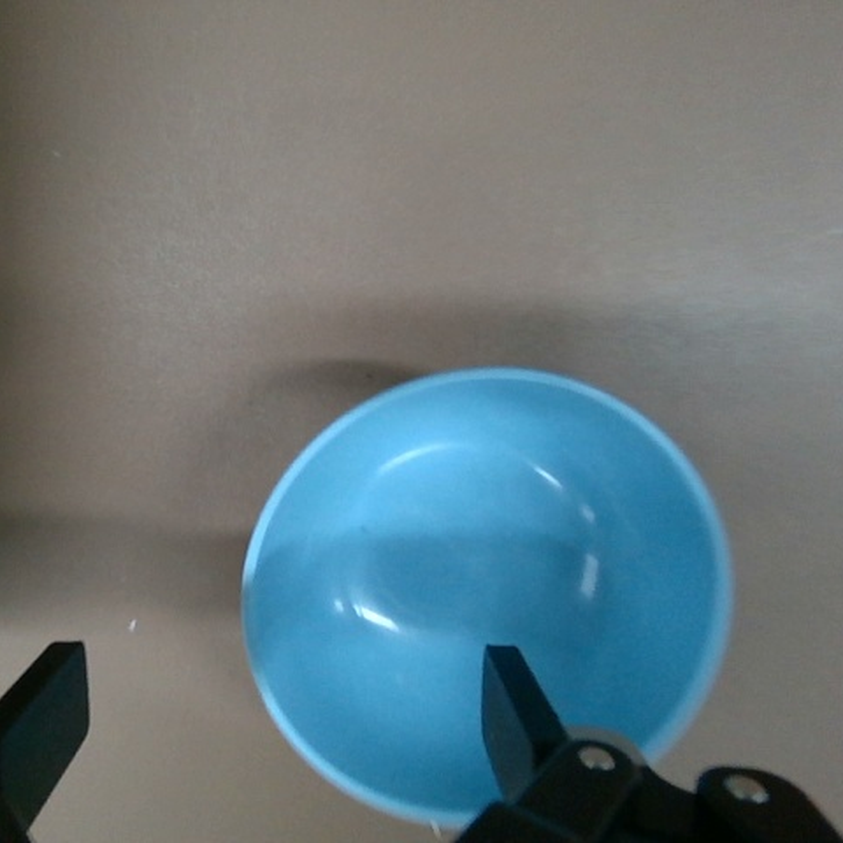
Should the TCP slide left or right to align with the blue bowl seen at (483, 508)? Right.
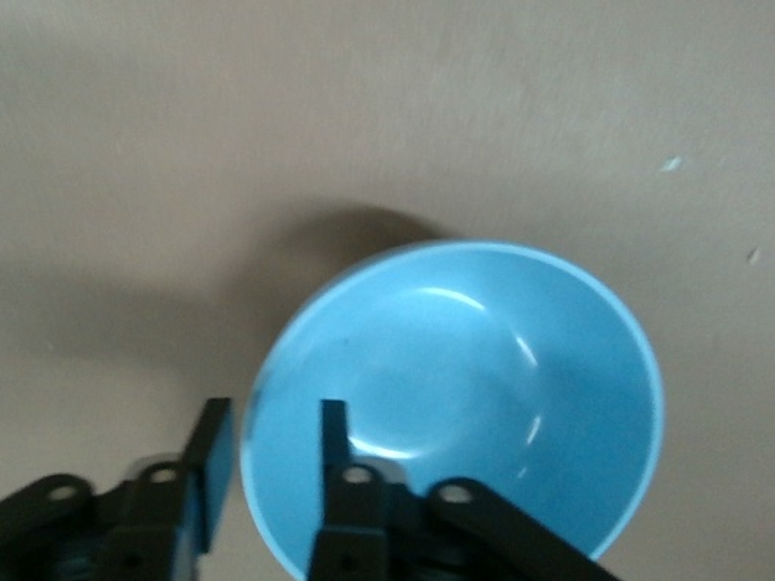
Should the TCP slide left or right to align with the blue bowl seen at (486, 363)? Right.
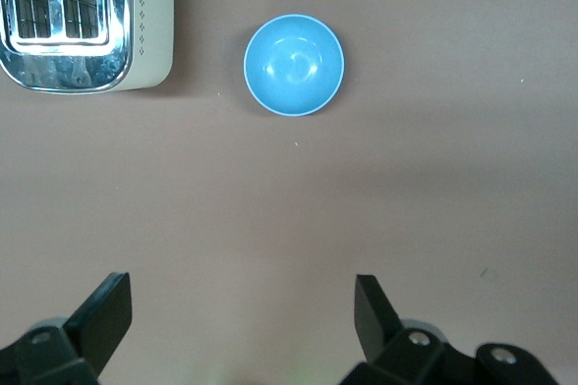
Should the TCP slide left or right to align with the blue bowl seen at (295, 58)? Right.
